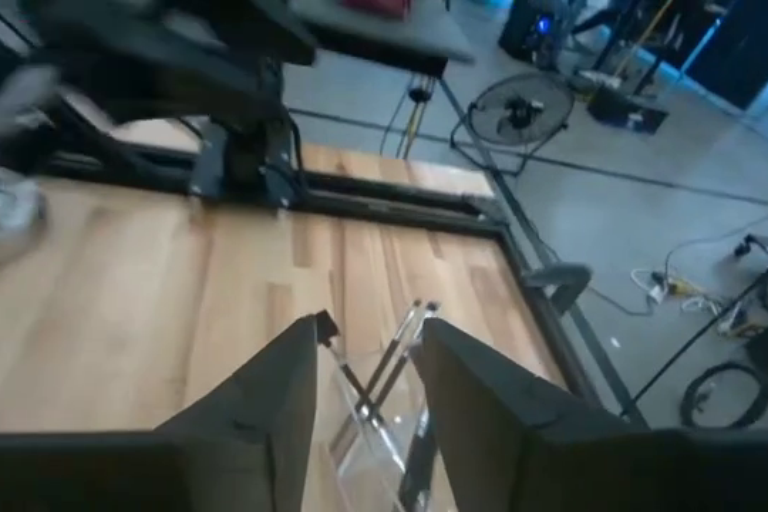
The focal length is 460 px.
Question: Does aligning the hand with the cup seen at x=380, y=425 involve moving right? (Y/N)
Answer: Y

Question: Guess how far the cup seen at x=380, y=425 is from the lens. I need it in inches.
Answer: 15.8

Question: How much do I need to move up or down, in my own frame, to center the gripper on the cup seen at x=380, y=425 (inches)? Use signs: + is down.
Answer: +8.7

